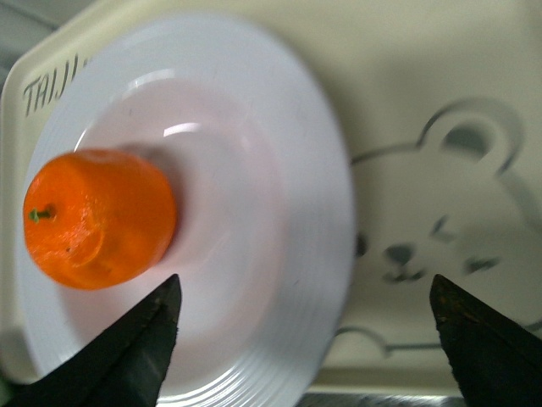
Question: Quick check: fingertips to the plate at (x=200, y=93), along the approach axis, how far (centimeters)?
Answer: 12.6 cm or so.

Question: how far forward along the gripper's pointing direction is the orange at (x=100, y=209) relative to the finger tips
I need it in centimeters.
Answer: That'd be 5.5 cm.

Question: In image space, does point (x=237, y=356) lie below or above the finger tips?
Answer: In the image, point (x=237, y=356) is below the finger tips.

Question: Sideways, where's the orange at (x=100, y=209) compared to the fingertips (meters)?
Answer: Best guess: 0.085 m left.

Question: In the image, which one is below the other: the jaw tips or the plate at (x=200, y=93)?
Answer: In the image, the jaw tips are below the plate at (x=200, y=93).

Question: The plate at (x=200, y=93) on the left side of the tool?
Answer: yes

